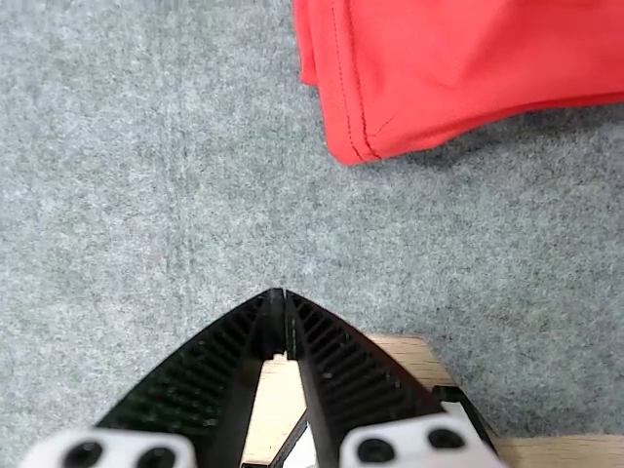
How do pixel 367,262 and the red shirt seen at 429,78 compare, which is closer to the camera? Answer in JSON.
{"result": "red shirt seen at 429,78"}

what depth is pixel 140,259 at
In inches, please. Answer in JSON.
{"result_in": 9.2}

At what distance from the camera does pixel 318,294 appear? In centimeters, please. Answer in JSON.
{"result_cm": 22.2}

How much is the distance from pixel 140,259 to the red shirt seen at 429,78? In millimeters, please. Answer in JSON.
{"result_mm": 166}

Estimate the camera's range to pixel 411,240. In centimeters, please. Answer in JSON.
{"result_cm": 21.0}

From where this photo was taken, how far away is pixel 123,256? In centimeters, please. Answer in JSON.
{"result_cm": 23.6}

